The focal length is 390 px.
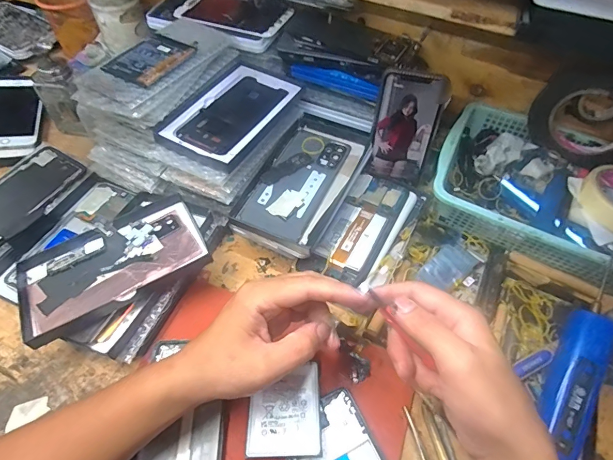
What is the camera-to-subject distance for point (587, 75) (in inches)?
17.31

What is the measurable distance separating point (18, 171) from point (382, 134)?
0.446 metres

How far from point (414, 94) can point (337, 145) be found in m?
0.104

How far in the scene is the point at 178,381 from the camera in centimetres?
28.8

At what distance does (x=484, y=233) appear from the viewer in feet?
1.472

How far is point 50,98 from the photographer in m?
0.539

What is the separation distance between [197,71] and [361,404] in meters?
0.393

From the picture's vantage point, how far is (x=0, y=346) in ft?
1.267

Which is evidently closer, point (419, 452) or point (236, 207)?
point (419, 452)

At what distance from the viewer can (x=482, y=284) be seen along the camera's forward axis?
43.8 cm

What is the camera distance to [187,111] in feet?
1.452

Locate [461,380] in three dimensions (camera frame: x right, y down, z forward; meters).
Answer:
(0.098, 0.095, 0.248)

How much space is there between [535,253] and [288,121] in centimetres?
32.4

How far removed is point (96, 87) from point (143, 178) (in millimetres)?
103

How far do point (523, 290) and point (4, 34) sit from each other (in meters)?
0.876

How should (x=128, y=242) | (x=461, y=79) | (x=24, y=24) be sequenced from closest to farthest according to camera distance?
(x=128, y=242)
(x=461, y=79)
(x=24, y=24)

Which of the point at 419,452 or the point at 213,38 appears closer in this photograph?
the point at 419,452

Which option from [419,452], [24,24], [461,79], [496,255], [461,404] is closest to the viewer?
[461,404]

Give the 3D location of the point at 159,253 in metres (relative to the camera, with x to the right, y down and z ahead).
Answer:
(-0.150, 0.024, 0.400)

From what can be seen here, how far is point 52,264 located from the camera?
0.401 meters

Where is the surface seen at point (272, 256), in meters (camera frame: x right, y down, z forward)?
(-0.040, 0.031, 0.460)

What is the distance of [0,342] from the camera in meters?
0.387
